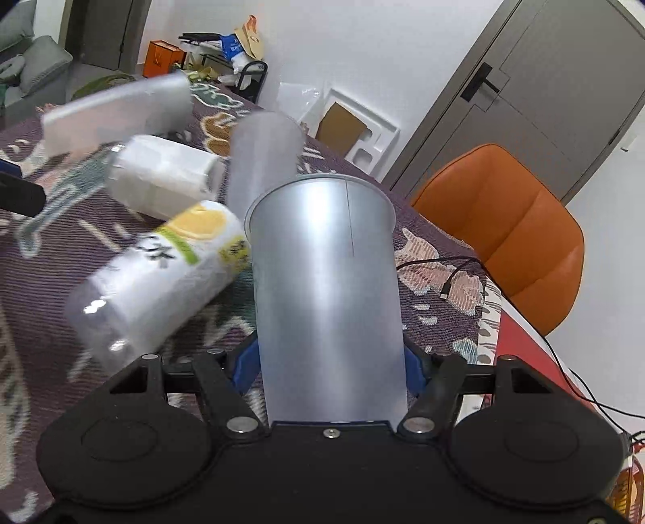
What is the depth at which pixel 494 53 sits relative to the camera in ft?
3.281

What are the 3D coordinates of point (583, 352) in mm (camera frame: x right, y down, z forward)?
(764, 258, 642)

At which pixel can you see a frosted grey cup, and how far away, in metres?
[326,290], 0.107 metres

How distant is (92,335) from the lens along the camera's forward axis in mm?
126

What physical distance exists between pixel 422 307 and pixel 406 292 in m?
0.024

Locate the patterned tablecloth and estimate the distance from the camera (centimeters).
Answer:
(435, 310), 31.7 centimeters

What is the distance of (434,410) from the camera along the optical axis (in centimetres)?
6.2

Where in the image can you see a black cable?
(448, 283)

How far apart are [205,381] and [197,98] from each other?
499mm

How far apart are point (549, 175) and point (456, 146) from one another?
525 millimetres

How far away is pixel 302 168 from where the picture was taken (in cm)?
39.0

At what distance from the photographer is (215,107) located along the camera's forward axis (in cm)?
41.0

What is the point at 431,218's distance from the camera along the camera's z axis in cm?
60.0

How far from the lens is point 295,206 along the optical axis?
0.120m

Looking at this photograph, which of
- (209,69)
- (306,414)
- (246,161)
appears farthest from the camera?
(209,69)

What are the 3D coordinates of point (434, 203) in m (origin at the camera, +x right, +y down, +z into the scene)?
(0.215, -0.133, 0.586)

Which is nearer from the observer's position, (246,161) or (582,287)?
(246,161)

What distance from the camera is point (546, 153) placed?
1132 millimetres

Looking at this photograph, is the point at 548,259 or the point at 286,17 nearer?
the point at 548,259

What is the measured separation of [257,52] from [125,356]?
73.47 inches
